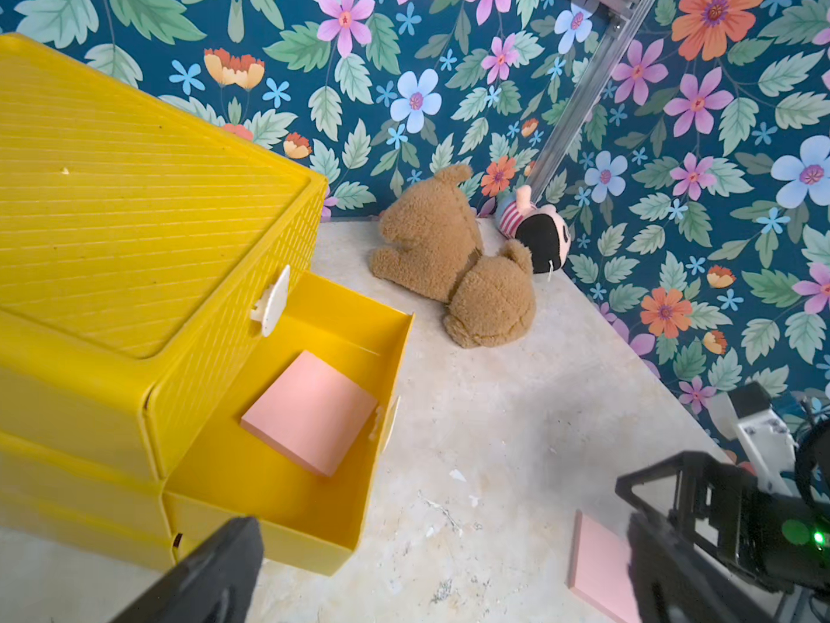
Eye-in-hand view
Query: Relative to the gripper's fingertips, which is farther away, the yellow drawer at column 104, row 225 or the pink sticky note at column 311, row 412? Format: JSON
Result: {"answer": "pink sticky note"}
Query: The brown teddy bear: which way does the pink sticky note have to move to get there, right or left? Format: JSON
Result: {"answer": "right"}
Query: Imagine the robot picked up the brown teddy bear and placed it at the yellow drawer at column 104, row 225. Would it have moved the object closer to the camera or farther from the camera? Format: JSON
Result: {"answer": "closer"}
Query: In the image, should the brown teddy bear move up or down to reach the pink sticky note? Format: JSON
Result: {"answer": "down"}
